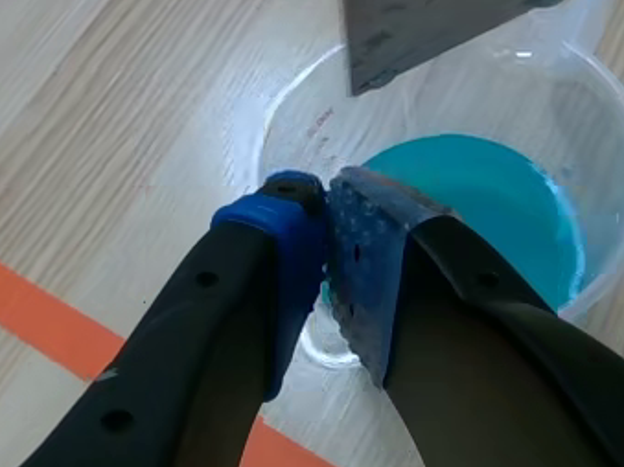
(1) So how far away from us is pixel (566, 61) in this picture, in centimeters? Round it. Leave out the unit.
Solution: 18
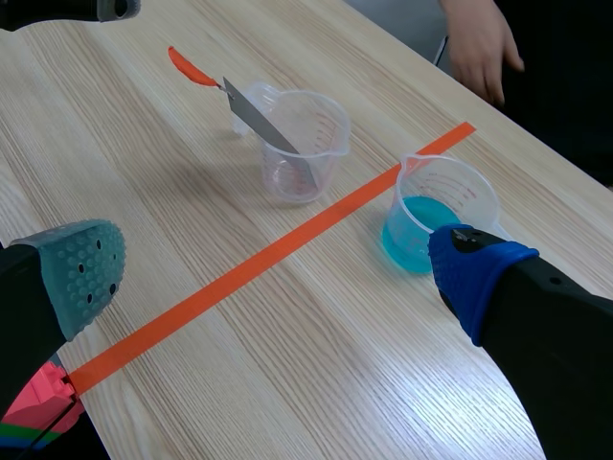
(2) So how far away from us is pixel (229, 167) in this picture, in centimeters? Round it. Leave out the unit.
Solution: 42
